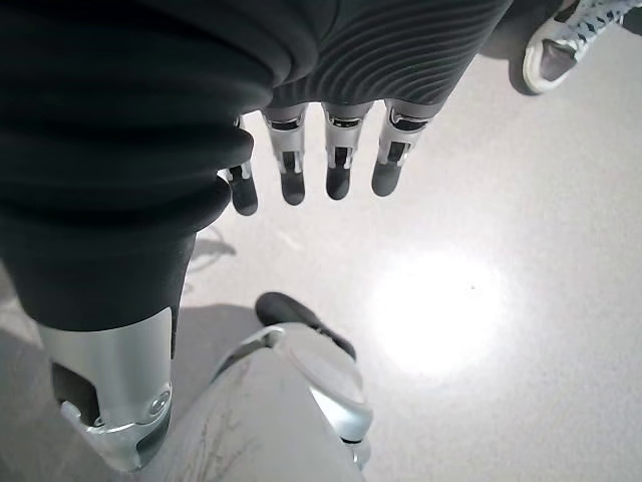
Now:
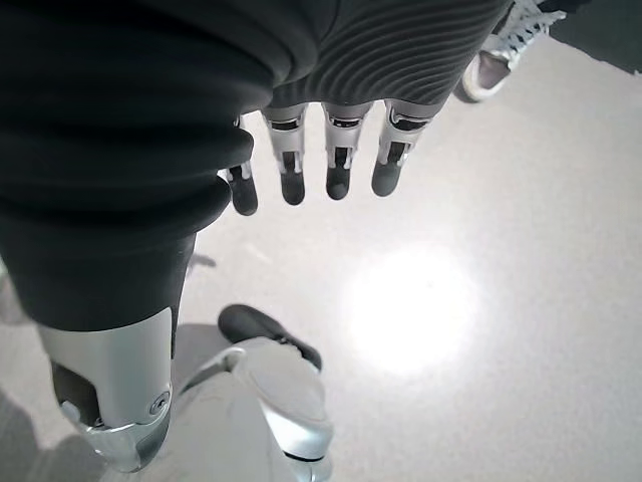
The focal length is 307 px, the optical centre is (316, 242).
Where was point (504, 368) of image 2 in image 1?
[548, 379]
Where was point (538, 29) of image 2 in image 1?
[611, 17]
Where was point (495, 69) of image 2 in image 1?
[559, 60]
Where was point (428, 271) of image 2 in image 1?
[472, 272]
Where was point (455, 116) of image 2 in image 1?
[512, 110]
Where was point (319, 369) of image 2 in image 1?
[354, 359]
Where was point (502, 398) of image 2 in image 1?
[543, 411]
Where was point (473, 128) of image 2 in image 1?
[531, 122]
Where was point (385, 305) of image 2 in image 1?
[423, 304]
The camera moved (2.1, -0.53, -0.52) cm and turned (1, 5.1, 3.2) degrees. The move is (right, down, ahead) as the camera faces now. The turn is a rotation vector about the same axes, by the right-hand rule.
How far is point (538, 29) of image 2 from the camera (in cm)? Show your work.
Same point in image 1: (611, 17)
Lens distortion: too large to triangulate
Depth ≈ 53.7 cm
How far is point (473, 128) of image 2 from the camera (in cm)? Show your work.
Same point in image 1: (531, 122)
Lens distortion: small
With the camera's turn undone = (531, 122) rotated by (-1, -5.1, -3.2) degrees = (485, 124)
Disparity in x = 485 - 473 = 12 px
Pixels from centre = 485 - 316 = 169 px
Depth = (focal length * move right - pixels from centre * move ahead) / disparity = (307 * 2.1 - 169 * (-0.52)) / 12 = (644.7 - (-87.88)) / 12 = 732.58 / 12 = 61.0 cm
